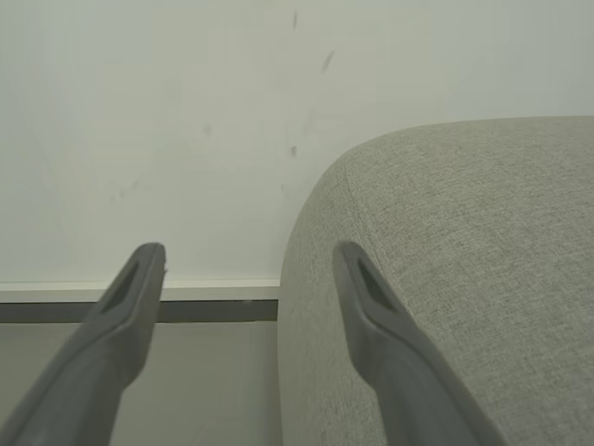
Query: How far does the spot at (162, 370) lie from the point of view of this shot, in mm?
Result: 481 millimetres
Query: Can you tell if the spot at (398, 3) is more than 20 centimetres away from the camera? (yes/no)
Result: Yes
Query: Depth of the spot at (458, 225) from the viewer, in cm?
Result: 17.0 centimetres
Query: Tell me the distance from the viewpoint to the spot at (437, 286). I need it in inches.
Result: 6.0 inches
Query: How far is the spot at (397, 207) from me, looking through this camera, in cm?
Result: 19.4 centimetres
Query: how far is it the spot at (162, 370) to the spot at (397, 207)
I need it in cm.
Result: 39.5 centimetres
